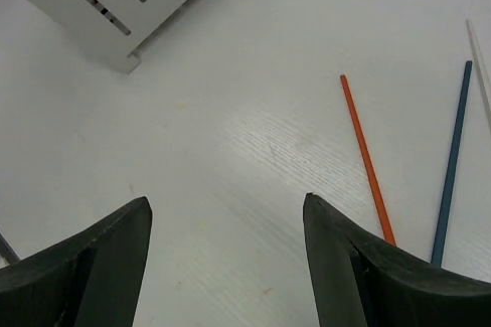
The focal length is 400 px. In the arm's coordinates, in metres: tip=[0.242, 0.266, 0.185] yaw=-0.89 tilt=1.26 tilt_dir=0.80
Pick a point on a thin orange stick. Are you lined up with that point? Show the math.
Thin orange stick: at (375, 190)
Going straight down, the gripper lands at: (309, 252)
Error right in the image ≈ 0.050 m
Error up in the image ≈ 0.039 m
Image right, in the arm's axes = (cos(yaw), sin(yaw)) = (cos(-0.89), sin(-0.89)) = (0.629, -0.777)
Image up, in the arm's axes = (-sin(yaw), cos(yaw)) = (0.777, 0.629)
Move = error right × image right + error up × image up = 0.050 × (0.629, -0.777) + 0.039 × (0.777, 0.629) = (0.062, -0.014) m
New position = tip + move = (0.242, 0.266) + (0.062, -0.014) = (0.304, 0.252) m
Length of the move = √(0.062² + (-0.014)²) = 0.064 m
Lined up (within 0.02 m)? 0.064 ≥ 0.02, so no
